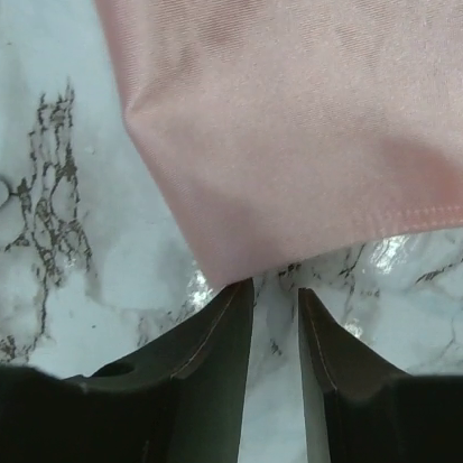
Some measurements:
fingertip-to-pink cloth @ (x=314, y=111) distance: 2.5 in
